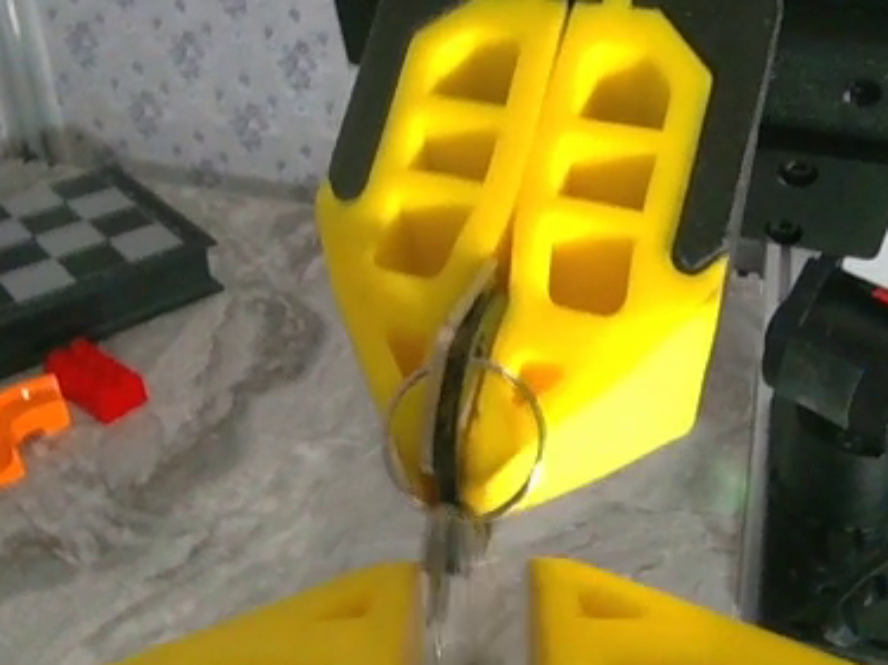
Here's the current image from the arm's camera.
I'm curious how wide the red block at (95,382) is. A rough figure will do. 4 cm.
